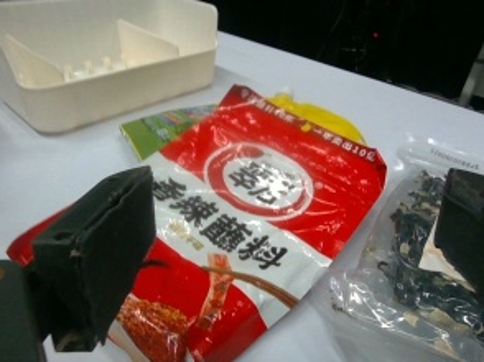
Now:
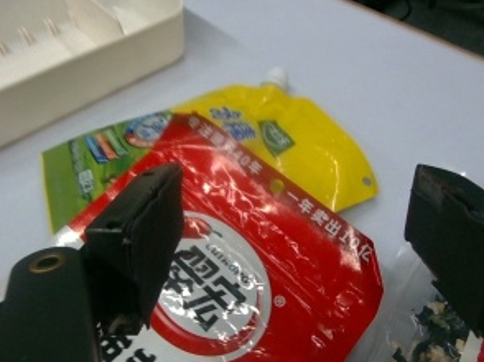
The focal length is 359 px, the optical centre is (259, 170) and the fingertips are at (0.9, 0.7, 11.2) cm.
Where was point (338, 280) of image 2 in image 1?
[357, 173]
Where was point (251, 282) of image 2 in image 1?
[297, 178]
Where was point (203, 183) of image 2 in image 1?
[254, 128]
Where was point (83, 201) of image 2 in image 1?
[162, 143]
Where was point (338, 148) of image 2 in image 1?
[337, 124]
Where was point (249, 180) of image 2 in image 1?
[286, 125]
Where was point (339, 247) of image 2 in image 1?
[353, 155]
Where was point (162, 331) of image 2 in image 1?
[238, 206]
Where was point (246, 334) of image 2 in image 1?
[297, 205]
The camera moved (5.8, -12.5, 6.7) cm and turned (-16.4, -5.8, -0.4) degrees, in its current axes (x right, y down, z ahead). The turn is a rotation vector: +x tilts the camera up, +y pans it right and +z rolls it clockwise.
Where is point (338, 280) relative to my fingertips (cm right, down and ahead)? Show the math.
In image 1: (357, 173)
Lens distortion: small
Corrected for the turn = (357, 173) rotated by (16.4, 5.8, 0.4) degrees = (403, 67)
Disparity in y = 67 - 280 = -213 px
Pixels from centre = 67 - 170 = -103 px
Depth = (focal length * move down - pixels from centre * move ahead) / disparity = (359 * (-12.5) - (-103) * 6.7) / (-213) = (-4487.5 - (-690.1)) / (-213) = -3797.4 / (-213) = 17.8 cm
Right of the camera = (x - centre x) * depth / focal length = (338 - 259) * 17.8 / 359 = 3.9 cm
Down from the camera = (y - centre y) * depth / focal length = (280 - 170) * 17.8 / 359 = 5.5 cm
Offset = (right, down, depth) - fingertips = (3.9, 5.5, 17.8) - (0.9, 0.7, 11.2) = (3.0, 4.8, 6.6) cm
Is that point where the fingertips would close? no
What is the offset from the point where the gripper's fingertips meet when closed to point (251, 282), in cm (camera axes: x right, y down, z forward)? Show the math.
In image 1: (297, 178)
Lens distortion: small
Corrected for the turn = (297, 178) rotated by (16.4, 5.8, 0.4) degrees = (337, 73)
Disparity in y = 73 - 282 = -209 px
Pixels from centre = 73 - 170 = -97 px
Depth = (focal length * move down - pixels from centre * move ahead) / disparity = (359 * (-12.5) - (-97) * 6.7) / (-209) = (-4487.5 - (-649.9)) / (-209) = -3837.6 / (-209) = 18.4 cm
Right of the camera = (x - centre x) * depth / focal length = (251 - 259) * 18.4 / 359 = -0.4 cm
Down from the camera = (y - centre y) * depth / focal length = (282 - 170) * 18.4 / 359 = 5.7 cm
Offset = (right, down, depth) - fingertips = (-0.4, 5.7, 18.4) - (0.9, 0.7, 11.2) = (-1.3, 5.0, 7.2) cm
Is that point where the fingertips would close? no
